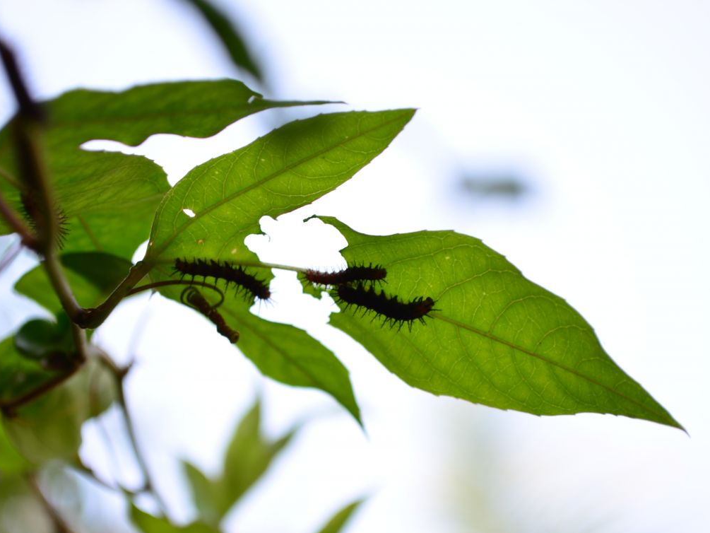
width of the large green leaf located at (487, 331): 3.1 cm.
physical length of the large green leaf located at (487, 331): 9.0 cm.
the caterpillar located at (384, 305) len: 2.1 cm.
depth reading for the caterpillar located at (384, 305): 20.8 cm.
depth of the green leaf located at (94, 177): 19.6 cm.
